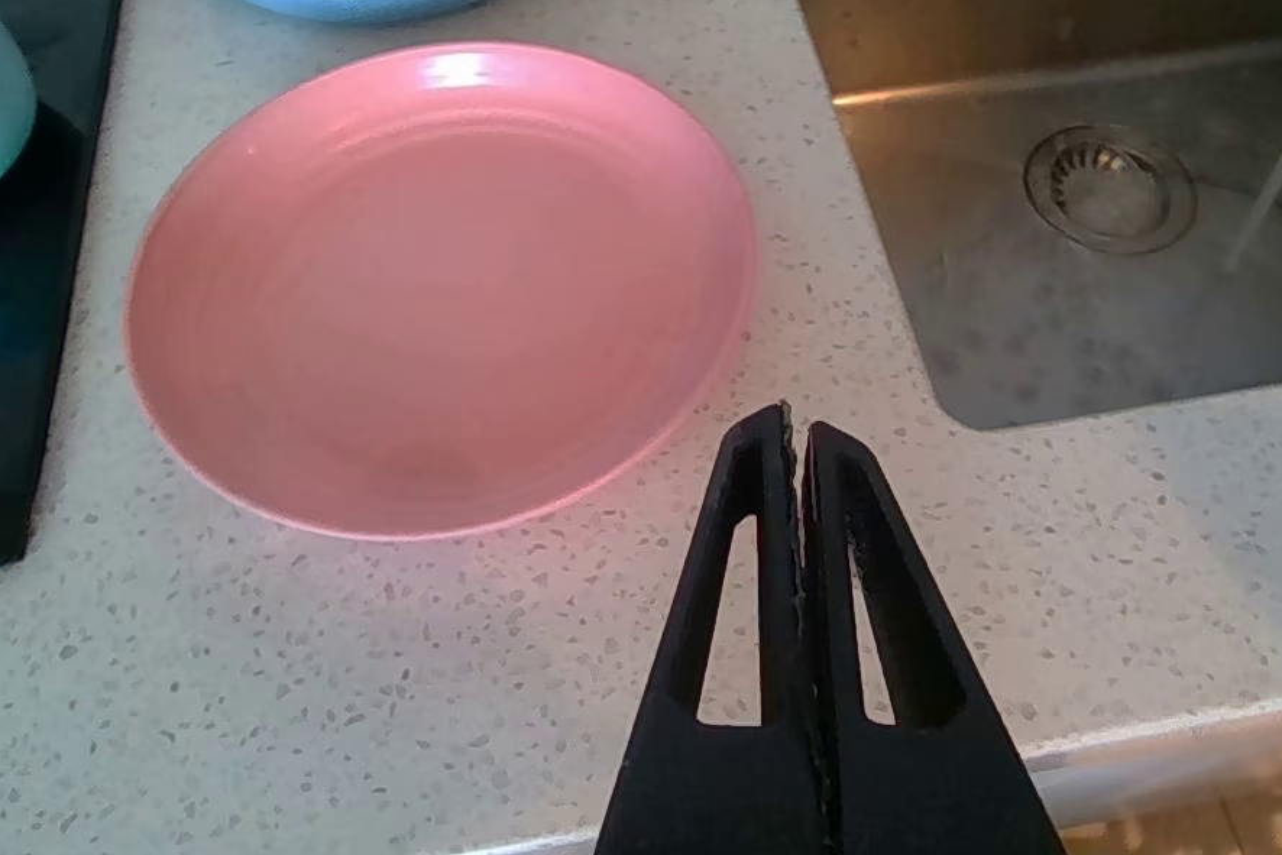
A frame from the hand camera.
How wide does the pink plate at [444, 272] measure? 0.205m
